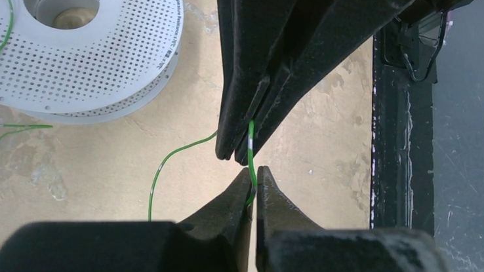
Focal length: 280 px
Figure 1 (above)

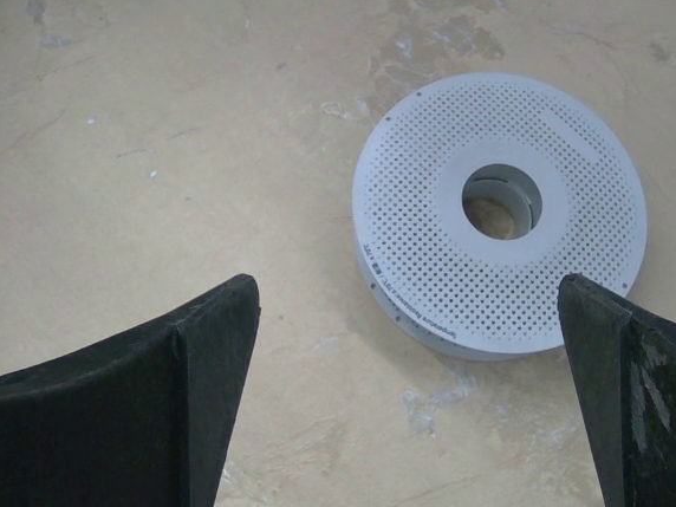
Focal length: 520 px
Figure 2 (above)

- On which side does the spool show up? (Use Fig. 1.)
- Left.
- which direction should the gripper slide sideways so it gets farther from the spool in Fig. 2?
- Left.
